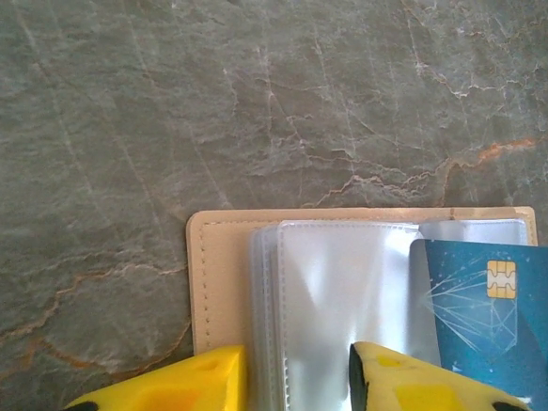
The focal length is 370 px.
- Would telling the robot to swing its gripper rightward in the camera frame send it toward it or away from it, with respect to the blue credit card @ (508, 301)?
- toward it
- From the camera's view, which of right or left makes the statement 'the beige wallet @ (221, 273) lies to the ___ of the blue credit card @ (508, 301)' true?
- left
